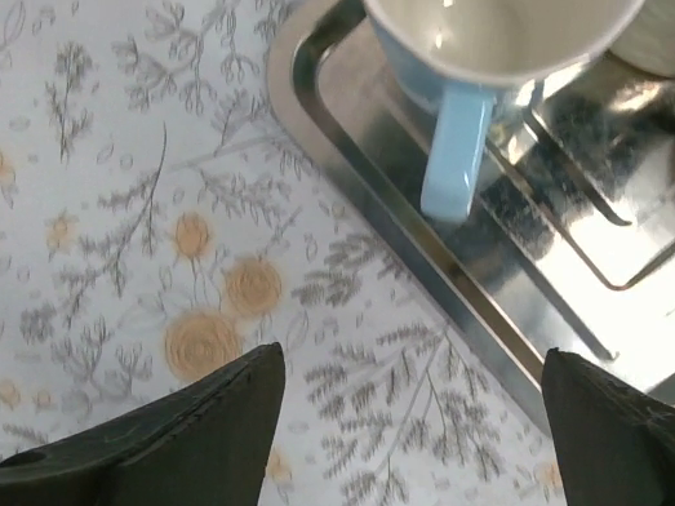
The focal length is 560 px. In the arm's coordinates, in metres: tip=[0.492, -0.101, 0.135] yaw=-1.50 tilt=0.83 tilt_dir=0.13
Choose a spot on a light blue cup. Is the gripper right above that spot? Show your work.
Light blue cup: pixel (476, 36)
Spot straight below the gripper: (432, 323)
Gap right in the picture ≈ 0.019 m
Gap up in the picture ≈ 0.131 m
Picture right, in the arm's axes = (cos(yaw), sin(yaw)) = (cos(-1.50), sin(-1.50)) = (0.071, -0.997)
Picture up, in the arm's axes = (-sin(yaw), cos(yaw)) = (0.997, 0.071)
Move = gap right * picture right + gap up * picture up = 0.019 * (0.071, -0.997) + 0.131 * (0.997, 0.071) = (0.132, -0.010) m
New position = tip + move = (0.492, -0.101) + (0.132, -0.010) = (0.624, -0.111) m
Distance to move = sqrt(0.132^2 + (-0.010)^2) = 0.132 m
Lined up (within 0.02 m)? 0.132 >= 0.02, so no
